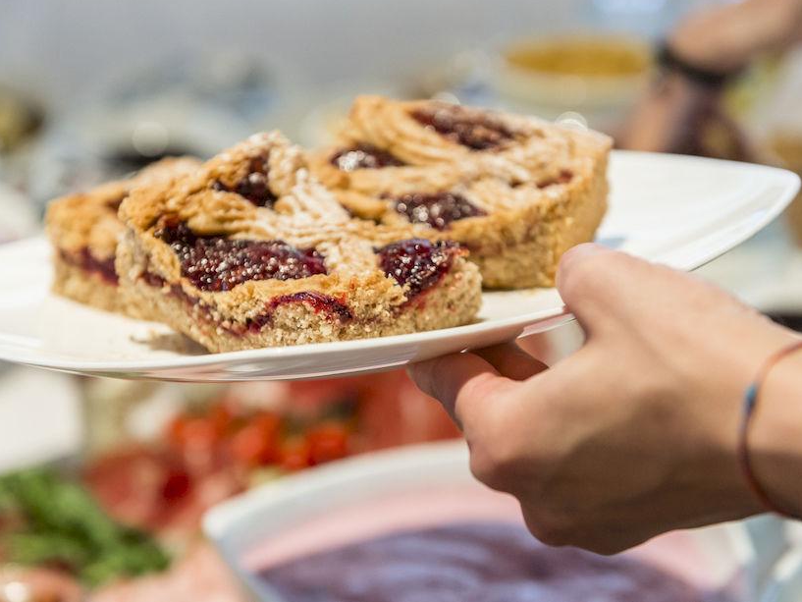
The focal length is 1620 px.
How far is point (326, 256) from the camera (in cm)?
59.1
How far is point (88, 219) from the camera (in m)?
0.687
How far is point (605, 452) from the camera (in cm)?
51.8
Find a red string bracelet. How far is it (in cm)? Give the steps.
Position in the image: (748, 416)
Edges: (758, 501), (781, 348)
Span in pixels = sqrt((781 - 758)^2 + (501 - 348)^2) = 155 px
Actual span ≈ 4.8 cm
Distance from the camera = focal length * actual span / span in pixels = 1620 * 4.8 / 155 = 50.2 cm
